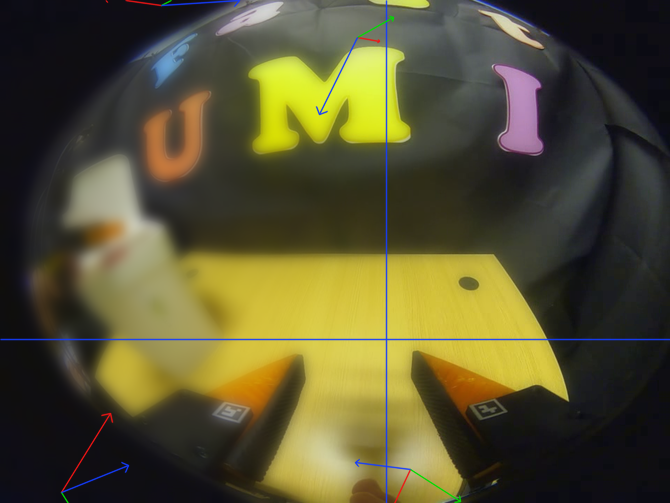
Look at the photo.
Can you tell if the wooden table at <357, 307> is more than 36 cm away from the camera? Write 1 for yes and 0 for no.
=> 1
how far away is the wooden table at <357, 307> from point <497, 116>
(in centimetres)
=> 58.8 cm
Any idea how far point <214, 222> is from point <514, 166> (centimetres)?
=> 82.3 cm
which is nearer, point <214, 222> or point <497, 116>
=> Point <497, 116>
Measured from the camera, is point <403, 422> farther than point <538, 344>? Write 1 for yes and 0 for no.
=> 0
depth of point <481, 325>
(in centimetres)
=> 36.3 cm
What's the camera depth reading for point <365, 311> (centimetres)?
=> 44.7 cm
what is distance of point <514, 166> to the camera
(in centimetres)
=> 36.2 cm
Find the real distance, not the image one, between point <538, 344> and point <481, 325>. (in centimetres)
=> 15.5 cm
